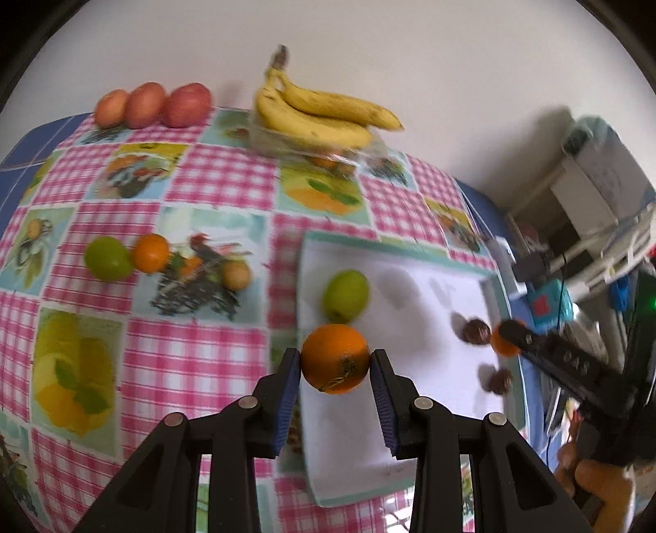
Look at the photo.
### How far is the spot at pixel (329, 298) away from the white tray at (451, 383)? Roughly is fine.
17 cm

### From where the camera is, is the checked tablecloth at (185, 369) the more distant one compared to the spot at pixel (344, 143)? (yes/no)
no

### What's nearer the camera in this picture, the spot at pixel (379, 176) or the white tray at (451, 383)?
the white tray at (451, 383)

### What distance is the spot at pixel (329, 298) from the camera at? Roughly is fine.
20 cm

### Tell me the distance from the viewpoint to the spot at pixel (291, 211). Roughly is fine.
26 cm

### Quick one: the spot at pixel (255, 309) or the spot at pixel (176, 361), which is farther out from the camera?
the spot at pixel (255, 309)

